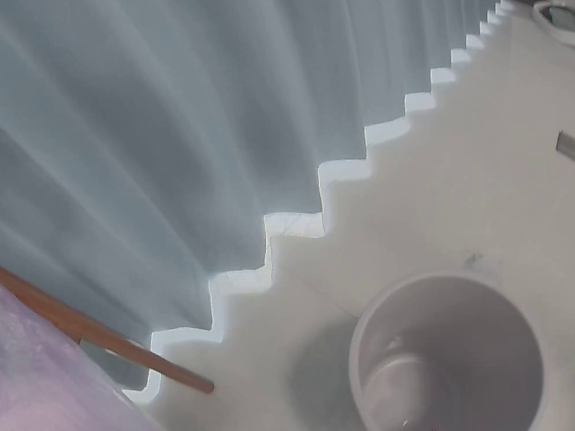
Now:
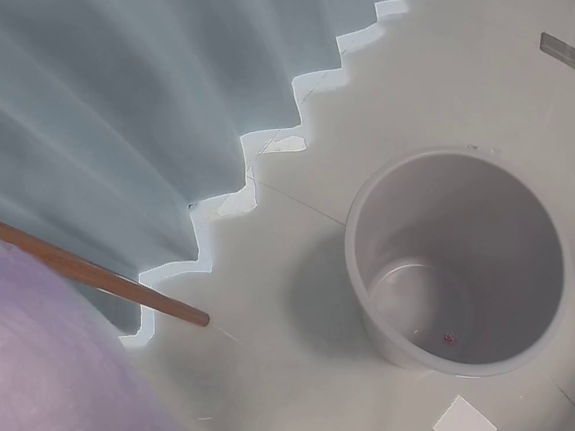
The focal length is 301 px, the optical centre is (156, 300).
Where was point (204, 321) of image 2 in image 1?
[209, 388]
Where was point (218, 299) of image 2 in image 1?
[224, 369]
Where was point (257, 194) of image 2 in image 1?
[273, 274]
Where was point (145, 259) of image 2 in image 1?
[161, 322]
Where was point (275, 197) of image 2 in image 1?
[289, 279]
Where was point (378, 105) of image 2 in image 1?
[396, 200]
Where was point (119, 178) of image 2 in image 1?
[150, 251]
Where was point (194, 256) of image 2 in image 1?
[207, 326]
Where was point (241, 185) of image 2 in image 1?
[259, 264]
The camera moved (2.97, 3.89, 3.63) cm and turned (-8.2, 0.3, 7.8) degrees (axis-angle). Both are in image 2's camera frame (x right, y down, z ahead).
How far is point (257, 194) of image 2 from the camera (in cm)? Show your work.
Match in image 1: (273, 274)
Lens distortion: too large to triangulate
Depth by eye ≈ 61.3 cm
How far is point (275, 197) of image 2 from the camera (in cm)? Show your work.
Match in image 1: (289, 279)
Lens distortion: too large to triangulate
Depth by eye ≈ 58.5 cm
